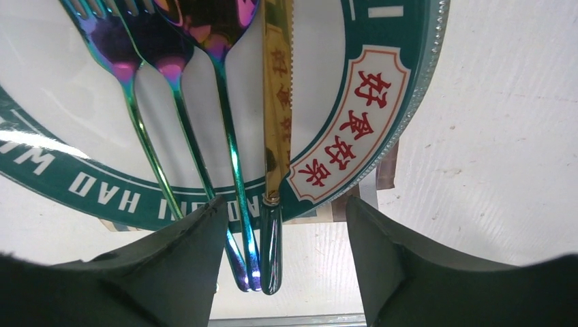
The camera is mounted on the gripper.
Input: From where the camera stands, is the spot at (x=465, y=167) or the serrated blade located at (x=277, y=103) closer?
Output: serrated blade located at (x=277, y=103)
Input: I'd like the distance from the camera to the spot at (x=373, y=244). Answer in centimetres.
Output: 9.9
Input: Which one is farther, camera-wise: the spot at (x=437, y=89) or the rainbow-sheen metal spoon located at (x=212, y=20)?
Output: spot at (x=437, y=89)
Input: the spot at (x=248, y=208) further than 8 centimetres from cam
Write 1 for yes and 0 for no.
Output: 1
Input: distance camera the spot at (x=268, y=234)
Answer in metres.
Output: 0.163
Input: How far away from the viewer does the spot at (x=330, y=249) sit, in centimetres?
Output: 25.7
